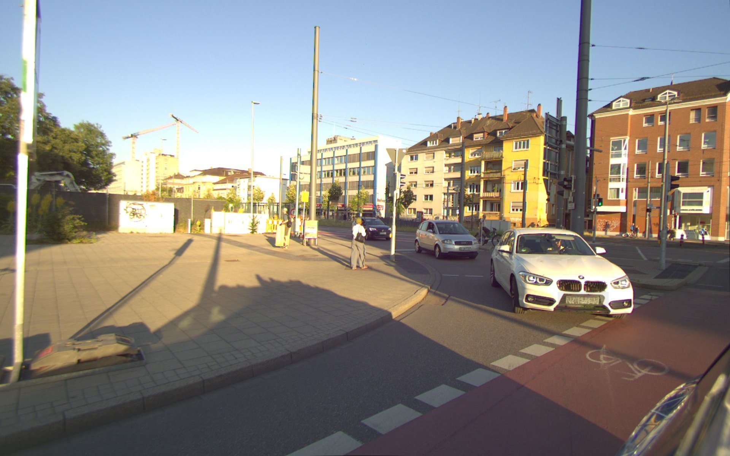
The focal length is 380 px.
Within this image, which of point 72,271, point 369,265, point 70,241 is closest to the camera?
point 72,271

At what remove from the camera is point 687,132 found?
157ft

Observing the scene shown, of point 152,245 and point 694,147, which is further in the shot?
point 694,147

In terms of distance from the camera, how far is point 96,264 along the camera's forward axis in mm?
10867

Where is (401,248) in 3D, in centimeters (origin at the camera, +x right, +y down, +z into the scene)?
(207, 119, 1875)

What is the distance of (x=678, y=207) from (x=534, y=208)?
1733 centimetres

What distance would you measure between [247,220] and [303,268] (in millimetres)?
16701

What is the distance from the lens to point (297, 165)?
24804mm

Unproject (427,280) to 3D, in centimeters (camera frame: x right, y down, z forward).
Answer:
(172, 140, 963)

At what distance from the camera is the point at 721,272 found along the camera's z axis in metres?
11.9

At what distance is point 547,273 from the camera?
6.04 m

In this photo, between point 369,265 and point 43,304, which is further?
point 369,265

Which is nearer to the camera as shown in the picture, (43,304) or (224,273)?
(43,304)

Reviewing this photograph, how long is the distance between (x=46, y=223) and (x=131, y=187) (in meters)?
7.86

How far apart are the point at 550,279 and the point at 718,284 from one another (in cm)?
716

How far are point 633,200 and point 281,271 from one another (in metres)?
57.3

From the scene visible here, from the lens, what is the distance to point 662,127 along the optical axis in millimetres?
49442

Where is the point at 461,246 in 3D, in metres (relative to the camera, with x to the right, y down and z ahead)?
(3.91, 0.83, 14.59)

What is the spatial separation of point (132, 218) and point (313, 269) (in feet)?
53.7

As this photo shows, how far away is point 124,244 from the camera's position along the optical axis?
1573cm

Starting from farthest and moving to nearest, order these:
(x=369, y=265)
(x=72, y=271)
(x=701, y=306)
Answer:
(x=369, y=265), (x=72, y=271), (x=701, y=306)

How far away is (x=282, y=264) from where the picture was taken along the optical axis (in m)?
11.9

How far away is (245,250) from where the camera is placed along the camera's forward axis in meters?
15.4
